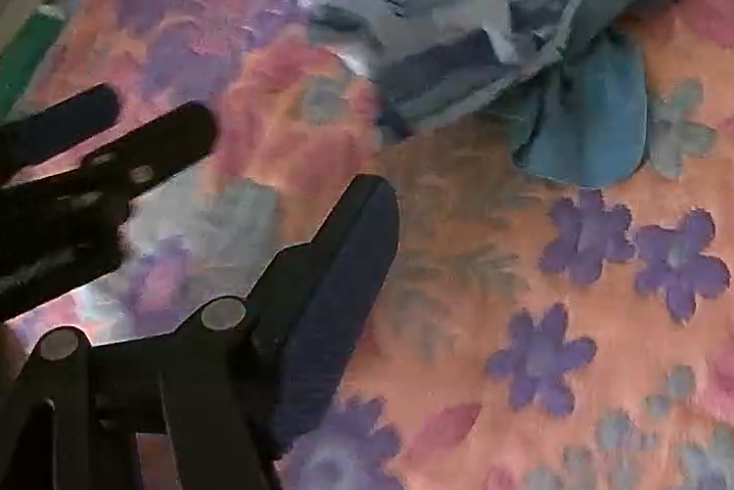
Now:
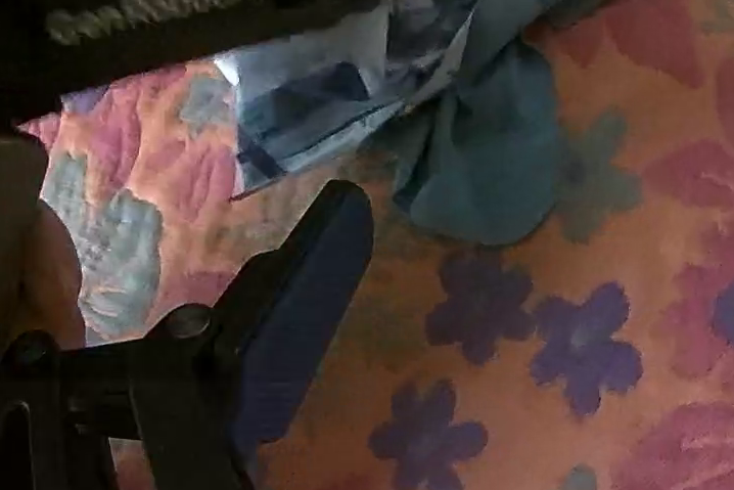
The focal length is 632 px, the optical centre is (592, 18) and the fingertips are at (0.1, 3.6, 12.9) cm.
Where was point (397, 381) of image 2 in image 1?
[512, 310]
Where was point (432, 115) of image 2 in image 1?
[542, 88]
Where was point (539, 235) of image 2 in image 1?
[635, 178]
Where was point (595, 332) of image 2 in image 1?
[687, 251]
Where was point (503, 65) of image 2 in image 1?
[597, 49]
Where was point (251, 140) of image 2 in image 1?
[389, 105]
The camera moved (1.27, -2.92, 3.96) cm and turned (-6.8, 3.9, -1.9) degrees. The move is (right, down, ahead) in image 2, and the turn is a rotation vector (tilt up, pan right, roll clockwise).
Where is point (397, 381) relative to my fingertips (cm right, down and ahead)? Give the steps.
Match in image 1: (512, 310)
Lens distortion: too large to triangulate
Depth ≈ 13.5 cm
Right of the camera ≈ -4.9 cm
Down from the camera ≈ 9.1 cm
From the fingertips = (right, down, depth) − fingertips = (-4.9, 9.1, 13.5) − (0.1, 3.6, 12.9) = (-5.0, 5.5, 0.6) cm
Between the fingers? no
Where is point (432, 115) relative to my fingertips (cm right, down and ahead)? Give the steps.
Match in image 1: (542, 88)
Lens distortion: small
Corrected for the turn = (542, 88) rotated by (6.8, -3.9, 1.9) degrees = (498, 11)
Shift in y = 11 − 115 = -104 px
Pixels from centre = 11 − 18 = -7 px
Depth = (focal length × move down − pixels from centre × move ahead) ÷ shift = (632 × (-2.92) − (-7) × 3.96) ÷ (-104) = (-1845.44 − (-27.72)) ÷ (-104) = -1817.72 ÷ (-104) = 17.5 cm
Right of the camera = (x − centre x) × depth ÷ focal length = (432 − 592) × 17.5 ÷ 632 = -4.4 cm
Down from the camera = (y − centre y) × depth ÷ focal length = (115 − 18) × 17.5 ÷ 632 = 2.7 cm
From the fingertips = (right, down, depth) − fingertips = (-4.4, 2.7, 17.5) − (0.1, 3.6, 12.9) = (-4.5, -0.9, 4.6) cm
Between the fingers? no
